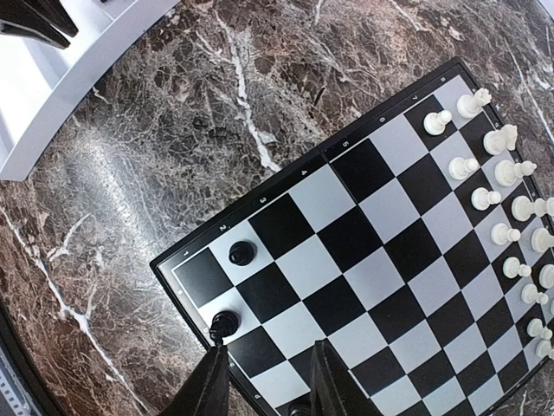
Is the separation between the small black pawn at x=243, y=251 and the tool tip below 200 millimeters? Return a boolean.
Answer: true
Would you say the board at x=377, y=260 is less than 50 millimeters from the gripper's fingertips? Return a boolean.
Answer: false
